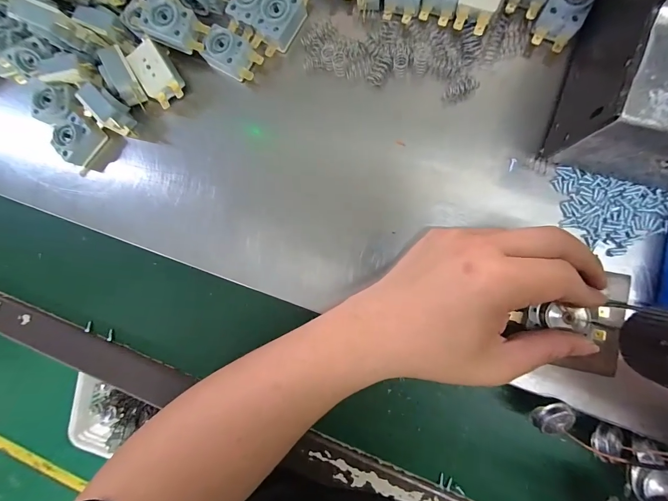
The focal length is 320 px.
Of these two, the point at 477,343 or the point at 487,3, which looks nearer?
the point at 477,343

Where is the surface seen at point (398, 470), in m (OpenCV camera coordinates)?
(0.052, 0.179, 0.267)

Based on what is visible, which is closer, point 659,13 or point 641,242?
point 659,13

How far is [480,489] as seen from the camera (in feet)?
0.846

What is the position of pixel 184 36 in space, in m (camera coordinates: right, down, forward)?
(-0.116, -0.166, 0.246)

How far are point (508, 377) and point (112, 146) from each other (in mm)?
357

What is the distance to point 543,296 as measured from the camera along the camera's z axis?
0.545 feet

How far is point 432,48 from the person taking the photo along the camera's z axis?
0.778 ft

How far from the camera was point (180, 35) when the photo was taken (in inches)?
9.60

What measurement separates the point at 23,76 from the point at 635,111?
1.460 feet

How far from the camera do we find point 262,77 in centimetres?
27.2

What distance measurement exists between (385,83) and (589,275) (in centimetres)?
19.1

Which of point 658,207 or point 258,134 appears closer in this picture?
point 658,207

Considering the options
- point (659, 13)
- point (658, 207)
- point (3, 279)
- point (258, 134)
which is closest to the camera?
point (659, 13)

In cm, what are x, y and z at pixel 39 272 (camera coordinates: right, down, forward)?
(-71.5, 5.2, 77.5)

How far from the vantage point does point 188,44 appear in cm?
25.0

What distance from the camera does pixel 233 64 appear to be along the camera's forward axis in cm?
25.0

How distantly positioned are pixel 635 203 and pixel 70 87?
0.448m

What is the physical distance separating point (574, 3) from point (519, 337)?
0.220 m

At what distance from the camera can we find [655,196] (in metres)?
0.219

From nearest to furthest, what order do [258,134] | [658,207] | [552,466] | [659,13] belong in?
[659,13], [658,207], [552,466], [258,134]

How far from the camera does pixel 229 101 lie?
0.297 meters
